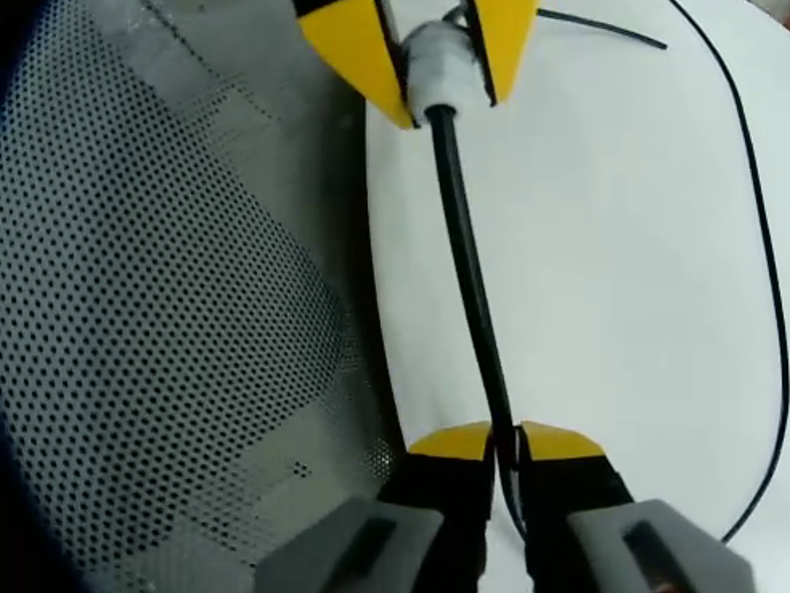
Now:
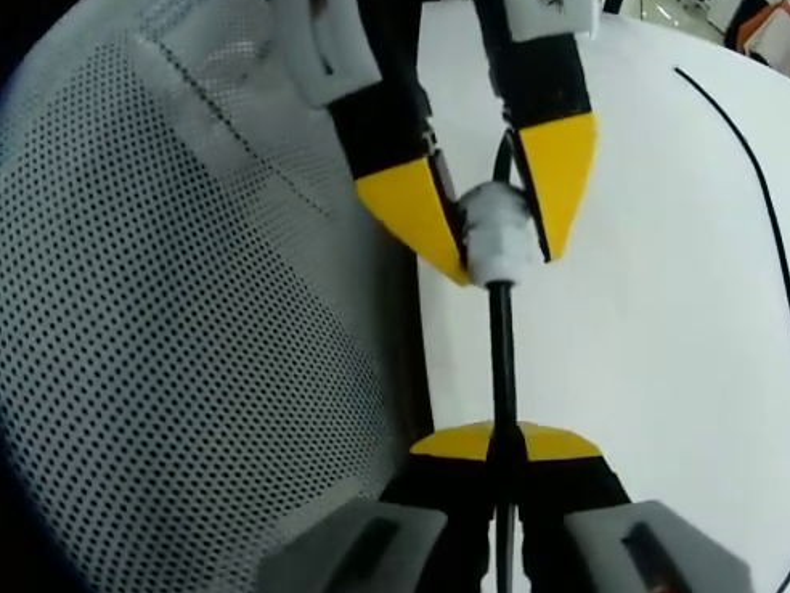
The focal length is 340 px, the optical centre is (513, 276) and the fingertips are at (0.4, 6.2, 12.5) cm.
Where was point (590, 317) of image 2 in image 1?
[553, 213]
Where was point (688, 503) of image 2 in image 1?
[651, 443]
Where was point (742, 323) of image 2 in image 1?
[714, 241]
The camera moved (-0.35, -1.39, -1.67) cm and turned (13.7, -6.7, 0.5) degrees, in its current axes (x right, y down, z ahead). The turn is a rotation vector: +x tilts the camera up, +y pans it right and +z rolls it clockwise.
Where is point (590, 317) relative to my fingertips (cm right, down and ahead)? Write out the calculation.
In image 1: (553, 213)
Lens distortion: too large to triangulate
Estimated depth ≈ 20.1 cm
Right of the camera = (x - centre x) · depth / focal length = (590 - 513) · 20.1 / 340 = 4.6 cm
Down from the camera = (y - centre y) · depth / focal length = (317 - 276) · 20.1 / 340 = 2.4 cm
Offset = (right, down, depth) - fingertips = (4.6, 2.4, 20.1) - (0.4, 6.2, 12.5) = (4.2, -3.8, 7.6) cm
Between the fingers? no
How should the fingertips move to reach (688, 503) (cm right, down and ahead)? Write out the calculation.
In image 1: (651, 443)
Lens distortion: too large to triangulate
Estimated depth ≈ 15.8 cm
Right of the camera ≈ 11.0 cm
Down from the camera ≈ 14.3 cm
Offset = (right, down, depth) - fingertips = (11.0, 14.3, 15.8) - (0.4, 6.2, 12.5) = (10.6, 8.1, 3.3) cm
Between the fingers? no
